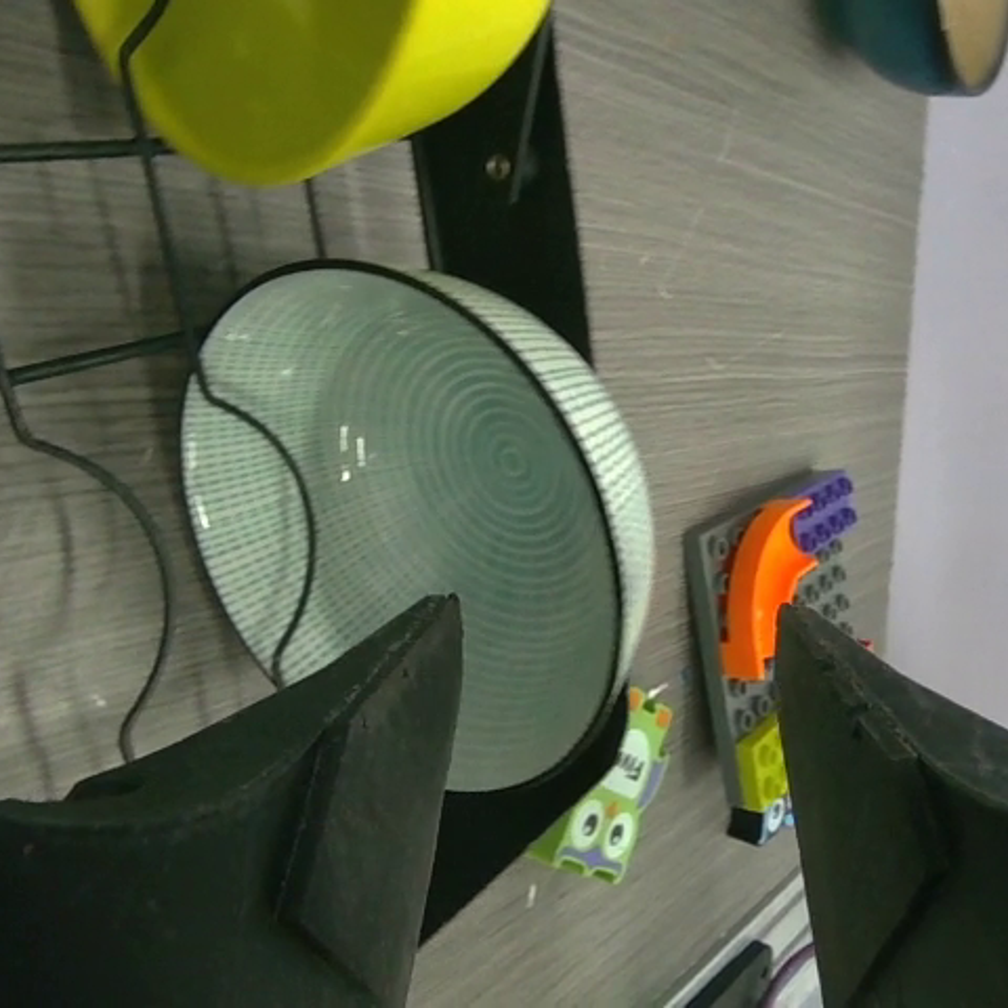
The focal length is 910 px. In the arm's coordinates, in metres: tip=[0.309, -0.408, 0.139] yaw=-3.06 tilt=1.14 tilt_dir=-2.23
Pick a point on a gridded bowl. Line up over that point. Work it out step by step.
Gridded bowl: pixel (435, 408)
Going straight down, the gripper lands at: (228, 550)
Error right in the picture ≈ 0.021 m
Error up in the picture ≈ 0.033 m
Picture right, in the arm's axes = (cos(yaw), sin(yaw)) = (cos(-3.06), sin(-3.06)) = (-0.997, -0.082)
Picture up, in the arm's axes = (-sin(yaw), cos(yaw)) = (0.082, -0.997)
Move = error right × picture right + error up × picture up = 0.021 × (-0.997, -0.082) + 0.033 × (0.082, -0.997) = (-0.018, -0.035) m
Goal = tip + move = (0.309, -0.408) + (-0.018, -0.035) = (0.291, -0.443) m
Length of the move = √((-0.018)² + (-0.035)²) = 0.039 m
Lined up before the move (within 0.02 m)? 0.039 ≥ 0.02, so no
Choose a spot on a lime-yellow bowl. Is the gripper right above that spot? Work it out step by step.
Lime-yellow bowl: pixel (280, 82)
Going straight down, the gripper lands at: (228, 550)
Error right in the picture ≈ -0.016 m (as if seen from straight overhead; perspective puts the point's pixel right of the landing spot)
Error up in the picture ≈ 0.091 m
Picture right, in the arm's axes = (cos(yaw), sin(yaw)) = (cos(-3.06), sin(-3.06)) = (-0.997, -0.082)
Picture up, in the arm's axes = (-sin(yaw), cos(yaw)) = (0.082, -0.997)
Move = error right × picture right + error up × picture up = -0.016 × (-0.997, -0.082) + 0.091 × (0.082, -0.997) = (0.023, -0.089) m
Goal = tip + move = (0.309, -0.408) + (0.023, -0.089) = (0.332, -0.497) m
Length of the move = √(0.023² + (-0.089)²) = 0.092 m
Lined up (within 0.02 m)? 0.092 ≥ 0.02, so no
